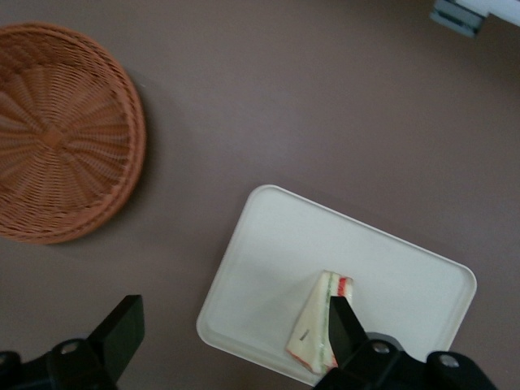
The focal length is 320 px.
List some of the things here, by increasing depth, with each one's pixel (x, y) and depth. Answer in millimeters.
1. brown wicker basket: [72, 136], 454 mm
2. white rectangular tray: [282, 240], 483 mm

